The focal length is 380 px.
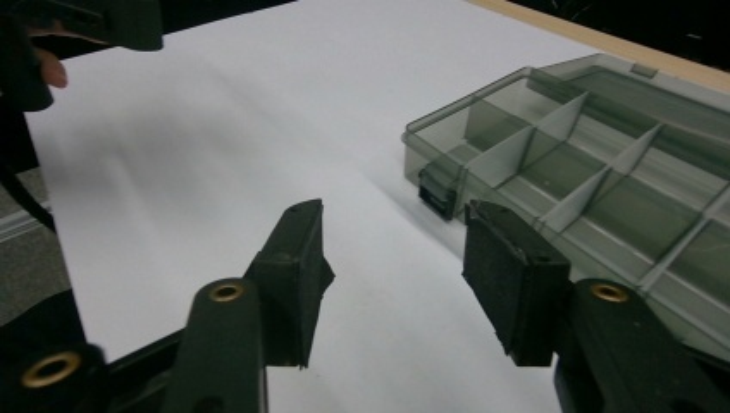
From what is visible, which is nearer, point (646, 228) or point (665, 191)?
point (646, 228)

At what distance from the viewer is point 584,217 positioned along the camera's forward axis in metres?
0.23

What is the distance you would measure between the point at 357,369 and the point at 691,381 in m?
0.14

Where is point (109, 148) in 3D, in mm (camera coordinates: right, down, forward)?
(-196, -44, 286)

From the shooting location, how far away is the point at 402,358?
0.575ft

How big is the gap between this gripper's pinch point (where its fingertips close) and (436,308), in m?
0.10

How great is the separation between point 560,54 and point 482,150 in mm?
199

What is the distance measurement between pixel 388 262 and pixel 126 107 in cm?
27.5

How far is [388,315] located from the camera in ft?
0.62

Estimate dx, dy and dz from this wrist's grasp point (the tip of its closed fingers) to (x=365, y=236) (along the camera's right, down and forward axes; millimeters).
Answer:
(-8, 12, 112)

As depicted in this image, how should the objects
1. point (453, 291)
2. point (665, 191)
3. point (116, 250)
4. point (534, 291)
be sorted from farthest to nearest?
point (665, 191) → point (116, 250) → point (453, 291) → point (534, 291)

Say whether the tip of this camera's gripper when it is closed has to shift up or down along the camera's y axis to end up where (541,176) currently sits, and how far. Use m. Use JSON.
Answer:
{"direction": "up", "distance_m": 0.026}

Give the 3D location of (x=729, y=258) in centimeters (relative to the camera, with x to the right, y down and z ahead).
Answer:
(17.4, 2.5, 17.8)

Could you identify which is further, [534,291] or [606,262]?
[606,262]

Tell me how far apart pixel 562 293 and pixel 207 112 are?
1.034 ft

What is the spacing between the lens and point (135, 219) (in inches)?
9.32

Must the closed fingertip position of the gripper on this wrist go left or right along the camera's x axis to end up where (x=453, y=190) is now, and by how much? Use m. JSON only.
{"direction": "right", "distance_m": 0.041}

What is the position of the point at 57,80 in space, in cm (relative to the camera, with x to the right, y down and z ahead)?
(-19.3, -7.9, 23.4)

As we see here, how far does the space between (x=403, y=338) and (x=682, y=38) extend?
6.401 ft

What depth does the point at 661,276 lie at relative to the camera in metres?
0.20

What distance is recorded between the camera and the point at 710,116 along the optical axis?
11.60 inches

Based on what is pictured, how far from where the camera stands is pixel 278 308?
0.07 m

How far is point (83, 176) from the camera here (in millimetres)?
265

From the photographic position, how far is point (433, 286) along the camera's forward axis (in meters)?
0.20

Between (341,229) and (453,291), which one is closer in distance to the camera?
(453,291)

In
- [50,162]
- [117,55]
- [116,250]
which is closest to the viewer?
[116,250]

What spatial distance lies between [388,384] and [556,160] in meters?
0.16
